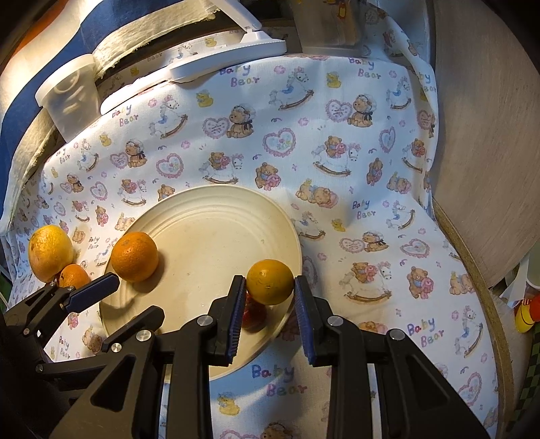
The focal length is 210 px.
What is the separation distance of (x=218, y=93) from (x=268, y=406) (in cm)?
26.3

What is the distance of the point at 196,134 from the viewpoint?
19.5cm

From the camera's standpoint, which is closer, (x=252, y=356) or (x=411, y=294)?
(x=252, y=356)

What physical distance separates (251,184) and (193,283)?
0.132m

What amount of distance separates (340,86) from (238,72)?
0.335 feet

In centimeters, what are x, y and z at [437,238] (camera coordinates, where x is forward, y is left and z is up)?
(17.6, -18.7, -1.2)

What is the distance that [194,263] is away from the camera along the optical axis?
0.591 feet

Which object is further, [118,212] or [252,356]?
[118,212]

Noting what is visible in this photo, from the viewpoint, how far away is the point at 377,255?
18.4 centimetres

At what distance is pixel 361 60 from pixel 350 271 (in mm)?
217

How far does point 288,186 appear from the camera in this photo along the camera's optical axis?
0.785 ft

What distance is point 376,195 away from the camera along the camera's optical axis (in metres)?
0.233

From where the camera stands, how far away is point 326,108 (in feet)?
0.603

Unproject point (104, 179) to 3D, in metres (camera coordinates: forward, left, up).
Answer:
(0.209, 0.225, 0.066)

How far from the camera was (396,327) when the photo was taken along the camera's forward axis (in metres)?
0.130

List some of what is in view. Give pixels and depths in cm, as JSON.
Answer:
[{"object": "small yellow fruit", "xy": [269, 281], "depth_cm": 11.1}, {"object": "red fruit", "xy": [251, 314], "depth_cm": 13.0}, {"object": "cloth", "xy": [354, 169], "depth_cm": 20.7}]

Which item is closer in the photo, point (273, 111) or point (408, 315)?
point (408, 315)

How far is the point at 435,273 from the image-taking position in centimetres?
15.0
